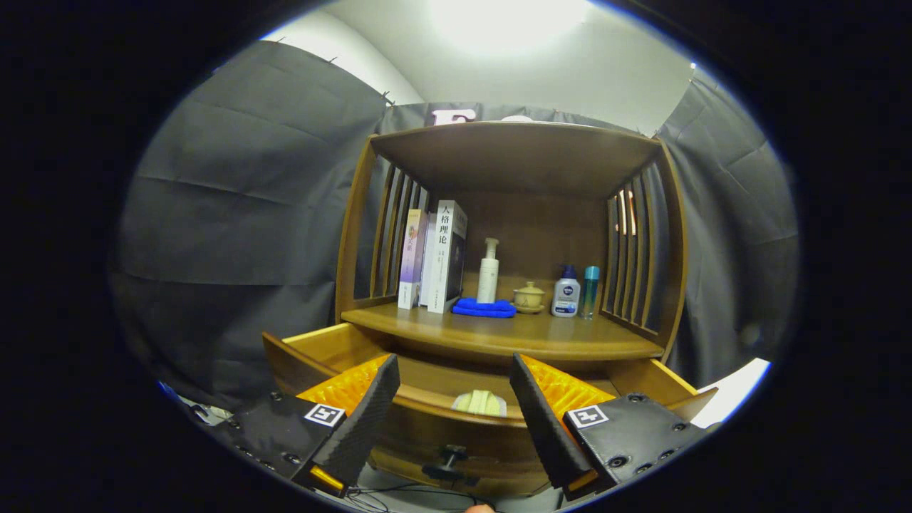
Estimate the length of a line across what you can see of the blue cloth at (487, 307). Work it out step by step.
Actual span ≈ 13.2 cm
Edges: (454, 305), (516, 310)
Span in the image = √((516 - 454)² + (310 - 305)²) = 62 px
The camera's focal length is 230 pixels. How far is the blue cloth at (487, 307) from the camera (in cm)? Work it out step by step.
Depth = focal length · actual span / span in the image = 230 · 13.2 / 62 = 49.0 cm
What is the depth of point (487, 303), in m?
0.487
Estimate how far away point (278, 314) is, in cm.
67.0
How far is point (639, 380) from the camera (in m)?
0.251
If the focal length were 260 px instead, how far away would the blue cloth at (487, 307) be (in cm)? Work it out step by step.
Depth = focal length · actual span / span in the image = 260 · 13.2 / 62 = 55.4 cm
